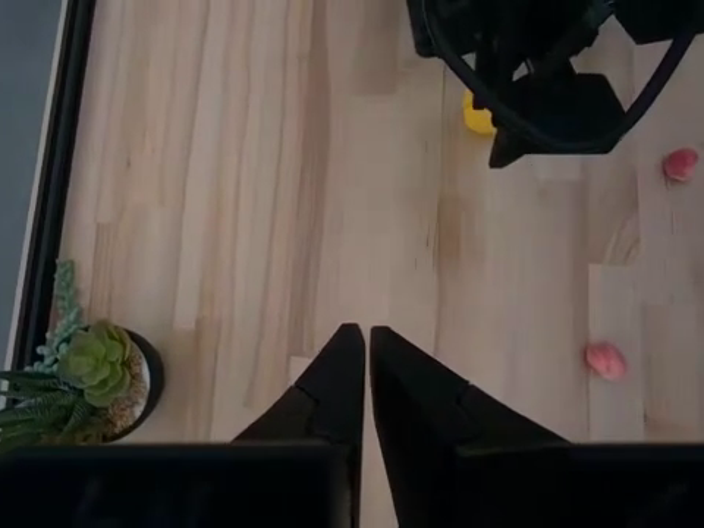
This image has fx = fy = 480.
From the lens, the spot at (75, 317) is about 45.4 centimetres away.
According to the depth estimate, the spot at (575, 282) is 45.4 centimetres from the camera.
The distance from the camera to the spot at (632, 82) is 48.5 centimetres.
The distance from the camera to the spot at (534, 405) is 43.8 centimetres.
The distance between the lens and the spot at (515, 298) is 45.3 centimetres.
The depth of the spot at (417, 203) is 47.0 centimetres.
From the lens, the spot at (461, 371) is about 44.5 centimetres away.
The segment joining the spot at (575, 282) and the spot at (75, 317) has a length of 48.4 centimetres.
